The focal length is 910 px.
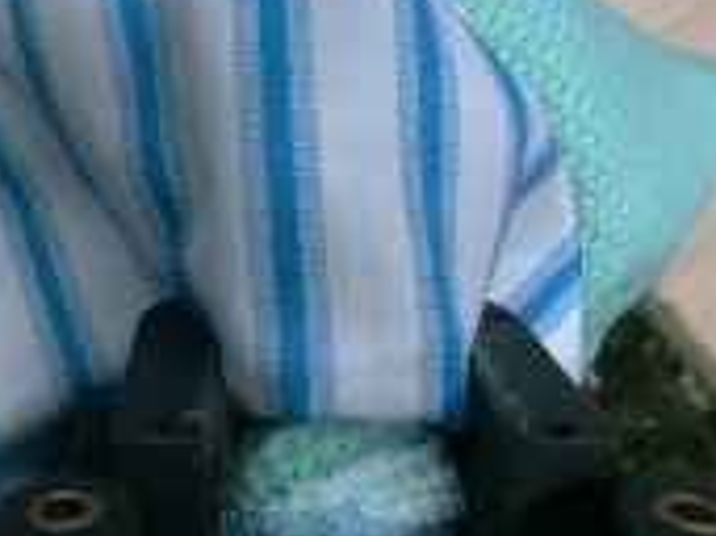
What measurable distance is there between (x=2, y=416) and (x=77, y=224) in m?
0.02

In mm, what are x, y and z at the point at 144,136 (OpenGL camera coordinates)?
(-20, 12, -85)

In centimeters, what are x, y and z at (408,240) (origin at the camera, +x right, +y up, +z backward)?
(0.4, 0.2, -8.5)

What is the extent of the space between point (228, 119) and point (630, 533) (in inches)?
1.86

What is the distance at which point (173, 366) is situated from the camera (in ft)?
0.28

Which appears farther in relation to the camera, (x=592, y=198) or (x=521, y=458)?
(x=592, y=198)

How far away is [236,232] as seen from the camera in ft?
0.27

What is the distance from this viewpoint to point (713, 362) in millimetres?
195

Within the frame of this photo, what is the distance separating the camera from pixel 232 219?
0.08 m

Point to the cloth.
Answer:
[194, 102]

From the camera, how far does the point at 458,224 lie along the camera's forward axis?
8.7 centimetres

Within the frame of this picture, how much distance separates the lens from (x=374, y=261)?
0.08m

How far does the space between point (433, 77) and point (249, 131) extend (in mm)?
17

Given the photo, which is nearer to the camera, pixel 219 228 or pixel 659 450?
pixel 219 228

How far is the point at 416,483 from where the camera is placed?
0.294 ft

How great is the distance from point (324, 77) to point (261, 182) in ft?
0.04

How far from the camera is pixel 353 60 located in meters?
0.08

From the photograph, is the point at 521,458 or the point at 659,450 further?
the point at 659,450
